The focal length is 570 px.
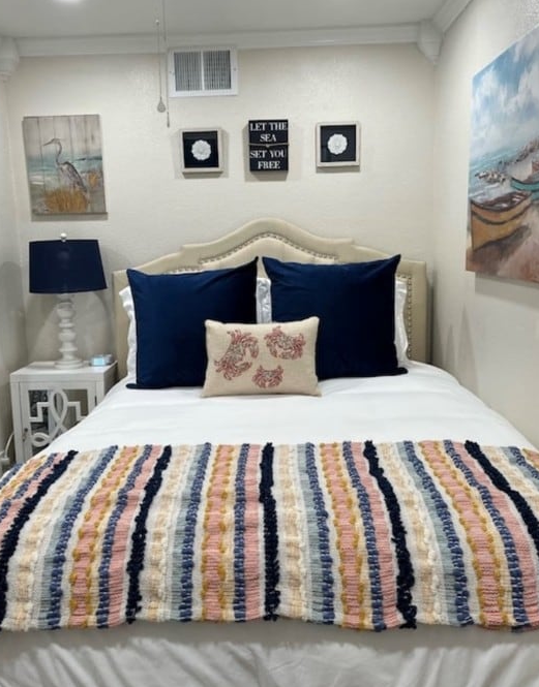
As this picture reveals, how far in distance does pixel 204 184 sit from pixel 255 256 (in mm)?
497

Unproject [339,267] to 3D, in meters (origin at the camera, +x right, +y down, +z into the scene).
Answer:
(0.32, -0.35, 2.64)

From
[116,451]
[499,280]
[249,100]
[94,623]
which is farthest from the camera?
[249,100]

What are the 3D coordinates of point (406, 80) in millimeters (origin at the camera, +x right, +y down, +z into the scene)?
(718, -1388, 2977)

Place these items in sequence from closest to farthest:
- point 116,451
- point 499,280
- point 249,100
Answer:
point 116,451 → point 499,280 → point 249,100

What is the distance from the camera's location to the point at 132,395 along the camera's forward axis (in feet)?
7.80

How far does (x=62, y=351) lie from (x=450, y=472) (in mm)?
2241

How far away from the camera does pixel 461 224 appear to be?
102 inches

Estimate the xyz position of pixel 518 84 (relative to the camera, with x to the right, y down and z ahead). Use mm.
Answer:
(828, -863, 1883)

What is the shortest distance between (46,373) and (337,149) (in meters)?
1.91

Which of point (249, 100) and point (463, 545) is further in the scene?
point (249, 100)

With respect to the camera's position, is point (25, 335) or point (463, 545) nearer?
point (463, 545)

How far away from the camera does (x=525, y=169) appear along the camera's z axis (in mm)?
1857

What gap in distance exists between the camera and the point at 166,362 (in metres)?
2.45

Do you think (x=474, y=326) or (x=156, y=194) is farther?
(x=156, y=194)

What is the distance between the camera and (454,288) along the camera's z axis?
2.75 m

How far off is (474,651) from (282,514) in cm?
46

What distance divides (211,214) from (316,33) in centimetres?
107

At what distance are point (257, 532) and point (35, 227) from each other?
8.18 feet

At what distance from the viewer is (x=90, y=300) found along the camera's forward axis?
319 cm

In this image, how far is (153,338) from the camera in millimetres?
2483

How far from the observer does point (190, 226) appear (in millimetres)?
3124

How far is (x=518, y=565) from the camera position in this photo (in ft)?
3.92
